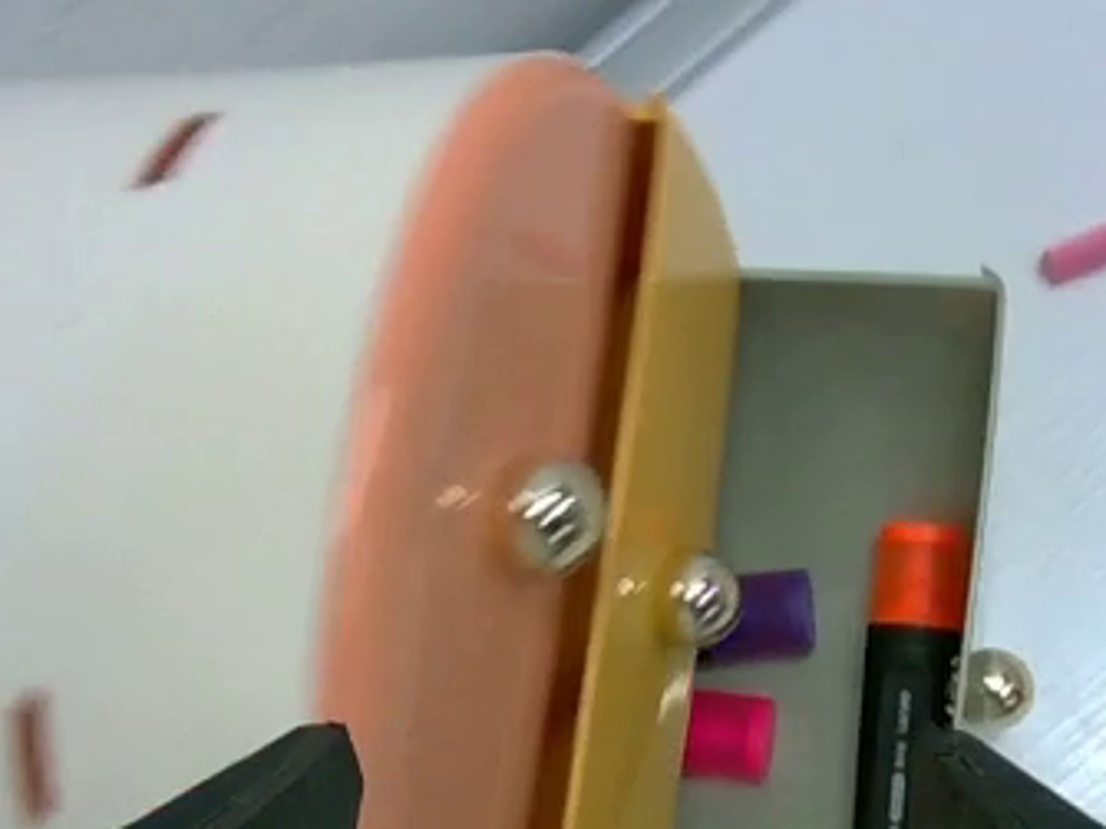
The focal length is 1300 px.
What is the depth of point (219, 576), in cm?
20.8
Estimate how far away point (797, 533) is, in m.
0.418
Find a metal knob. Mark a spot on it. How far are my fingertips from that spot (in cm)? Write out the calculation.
Where the fingertips would meet: at (620, 757), depth ≈ 14.9 cm
Metal knob: at (559, 513), depth ≈ 23.8 cm
Ahead = object depth - fingertip depth = 23.8 - 14.9 = 8.9 cm
Right of the fingertips ≈ -1.5 cm
Down from the fingertips ≈ -3.4 cm
Total distance = √(ahead² + right² + down²) = √(8.9² + (-1.5)² + (-3.4)²) = 9.6 cm
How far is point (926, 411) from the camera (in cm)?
38.3
